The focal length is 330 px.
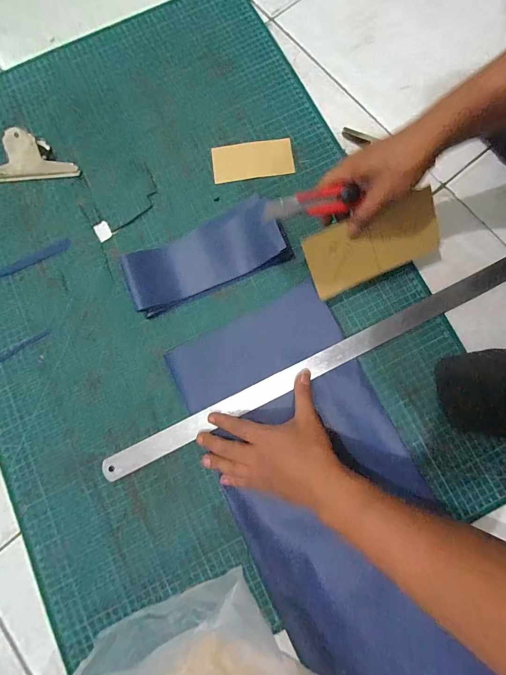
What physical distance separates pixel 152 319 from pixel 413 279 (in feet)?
1.184

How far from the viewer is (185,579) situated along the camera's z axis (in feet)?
1.400

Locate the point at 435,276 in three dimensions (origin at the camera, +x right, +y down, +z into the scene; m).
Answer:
(0.252, -0.085, 0.424)

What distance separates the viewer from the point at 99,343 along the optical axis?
467 mm

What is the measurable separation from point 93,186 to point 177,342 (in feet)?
0.886

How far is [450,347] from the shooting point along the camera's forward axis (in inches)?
16.09

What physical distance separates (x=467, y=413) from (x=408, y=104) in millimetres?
462

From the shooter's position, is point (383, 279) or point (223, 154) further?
point (223, 154)

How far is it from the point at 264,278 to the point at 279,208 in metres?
0.117

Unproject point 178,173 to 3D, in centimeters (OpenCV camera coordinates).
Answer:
(-10.9, -24.7, 47.6)

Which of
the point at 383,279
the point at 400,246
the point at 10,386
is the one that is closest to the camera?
the point at 400,246

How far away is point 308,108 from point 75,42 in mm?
399

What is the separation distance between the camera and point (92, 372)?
18.31 inches

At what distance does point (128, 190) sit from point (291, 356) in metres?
0.340

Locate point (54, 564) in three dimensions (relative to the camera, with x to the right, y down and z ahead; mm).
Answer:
(-234, 269, 444)

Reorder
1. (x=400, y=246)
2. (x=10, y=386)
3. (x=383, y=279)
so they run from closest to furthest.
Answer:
(x=400, y=246) < (x=383, y=279) < (x=10, y=386)

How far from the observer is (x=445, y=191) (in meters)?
0.436

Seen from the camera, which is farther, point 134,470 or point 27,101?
point 27,101

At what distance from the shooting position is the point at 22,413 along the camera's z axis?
46.8 cm

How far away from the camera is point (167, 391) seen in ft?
1.471

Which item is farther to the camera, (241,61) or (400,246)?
(241,61)

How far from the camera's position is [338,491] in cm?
32.5

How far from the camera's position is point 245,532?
42.0cm
